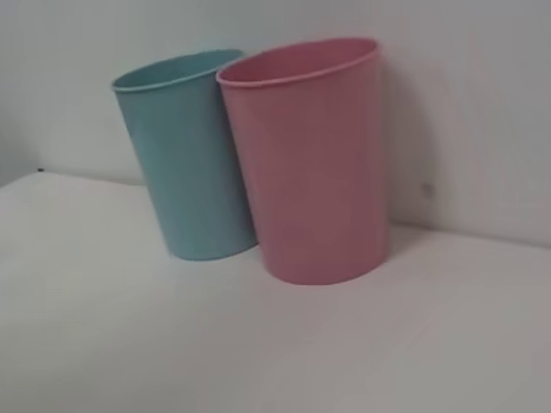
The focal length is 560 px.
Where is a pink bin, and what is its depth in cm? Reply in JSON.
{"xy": [309, 149], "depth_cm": 52.2}
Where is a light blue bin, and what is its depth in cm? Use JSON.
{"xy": [179, 127], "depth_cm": 61.2}
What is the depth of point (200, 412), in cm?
47.7
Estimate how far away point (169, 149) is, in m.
0.630
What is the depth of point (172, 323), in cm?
60.2
